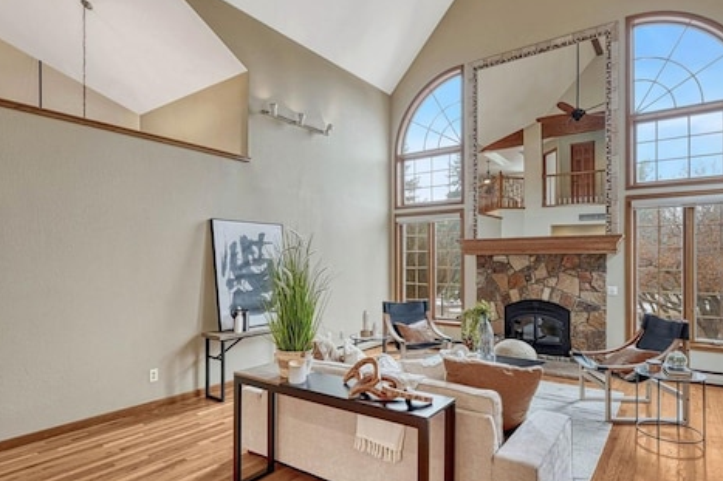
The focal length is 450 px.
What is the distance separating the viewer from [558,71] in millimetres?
6210

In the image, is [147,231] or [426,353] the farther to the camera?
[426,353]

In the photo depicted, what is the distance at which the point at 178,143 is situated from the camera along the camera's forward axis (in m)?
4.73

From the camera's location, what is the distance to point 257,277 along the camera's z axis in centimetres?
536

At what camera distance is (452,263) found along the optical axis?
7.21 meters

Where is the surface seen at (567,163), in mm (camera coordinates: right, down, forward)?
(2835, -1052, 6043)

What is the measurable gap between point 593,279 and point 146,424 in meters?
5.37

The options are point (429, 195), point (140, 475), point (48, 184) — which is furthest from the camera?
point (429, 195)

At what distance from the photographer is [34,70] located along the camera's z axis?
20.4 ft

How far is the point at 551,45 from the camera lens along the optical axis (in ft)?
20.4

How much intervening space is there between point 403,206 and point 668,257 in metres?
3.99

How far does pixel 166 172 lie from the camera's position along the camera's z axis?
4.62 meters

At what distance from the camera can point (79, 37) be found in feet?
18.4

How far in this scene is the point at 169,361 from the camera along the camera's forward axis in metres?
4.53

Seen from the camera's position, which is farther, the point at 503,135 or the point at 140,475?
the point at 503,135

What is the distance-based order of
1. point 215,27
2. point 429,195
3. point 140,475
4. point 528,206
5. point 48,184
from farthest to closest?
point 429,195
point 528,206
point 215,27
point 48,184
point 140,475

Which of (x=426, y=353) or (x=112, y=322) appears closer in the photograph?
(x=112, y=322)

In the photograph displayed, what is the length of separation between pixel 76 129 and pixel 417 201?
5.00m

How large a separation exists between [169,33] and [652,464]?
20.3 feet

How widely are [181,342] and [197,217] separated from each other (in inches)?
52.0

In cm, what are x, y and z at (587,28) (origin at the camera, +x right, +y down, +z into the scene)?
(304, -282, 598)

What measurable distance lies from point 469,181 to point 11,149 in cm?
552

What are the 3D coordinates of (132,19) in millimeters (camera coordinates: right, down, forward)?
(-2476, -2394, 5155)
